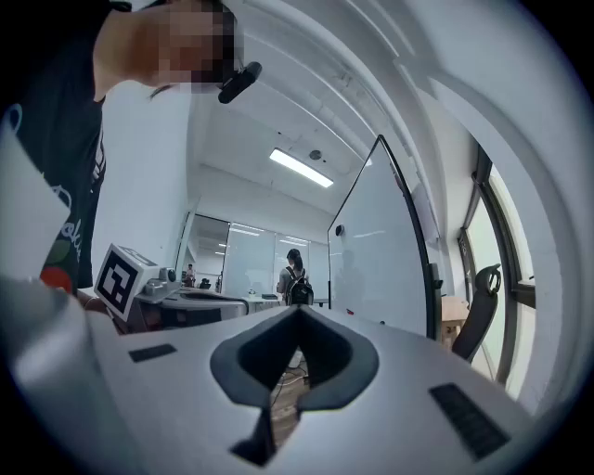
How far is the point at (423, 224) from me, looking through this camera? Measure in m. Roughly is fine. approximately 0.34 m
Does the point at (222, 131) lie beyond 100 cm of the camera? yes
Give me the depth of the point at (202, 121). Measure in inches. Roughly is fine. approximately 63 in
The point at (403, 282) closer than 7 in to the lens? no
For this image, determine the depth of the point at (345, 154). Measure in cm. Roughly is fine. approximately 242 cm
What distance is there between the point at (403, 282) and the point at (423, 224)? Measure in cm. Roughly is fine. approximately 21 cm
